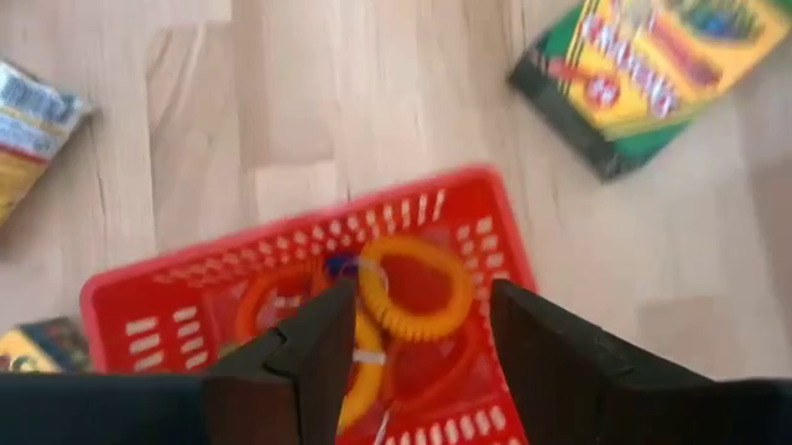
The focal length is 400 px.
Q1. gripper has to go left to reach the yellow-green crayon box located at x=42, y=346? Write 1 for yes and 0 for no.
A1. 1

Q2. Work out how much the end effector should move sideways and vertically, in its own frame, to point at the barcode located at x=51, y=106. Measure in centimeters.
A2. 16.5 to the left, 4.3 up

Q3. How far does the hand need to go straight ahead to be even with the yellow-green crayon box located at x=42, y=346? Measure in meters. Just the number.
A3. 0.045

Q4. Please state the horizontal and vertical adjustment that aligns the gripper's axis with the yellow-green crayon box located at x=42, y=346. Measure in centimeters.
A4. 16.1 to the left, 5.3 down

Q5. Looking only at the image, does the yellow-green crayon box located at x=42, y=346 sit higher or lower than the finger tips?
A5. lower

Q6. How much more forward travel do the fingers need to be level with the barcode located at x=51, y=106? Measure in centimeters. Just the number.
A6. 9.1

